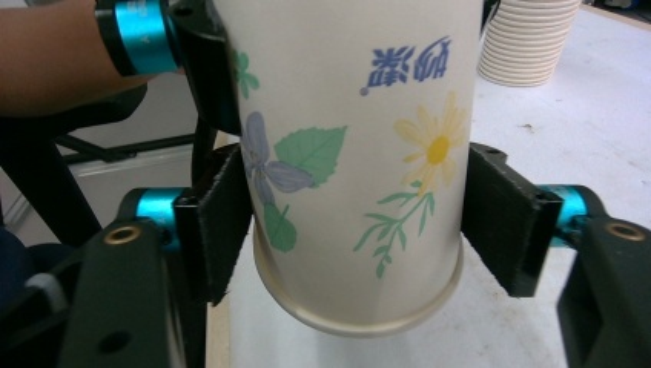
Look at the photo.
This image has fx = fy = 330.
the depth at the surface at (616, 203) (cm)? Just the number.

21.5

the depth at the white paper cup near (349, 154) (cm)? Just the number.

6.9

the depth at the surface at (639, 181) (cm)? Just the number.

22.6

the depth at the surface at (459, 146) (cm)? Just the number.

7.8

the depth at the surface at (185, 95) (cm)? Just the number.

191.0

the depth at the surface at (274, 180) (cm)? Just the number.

7.8

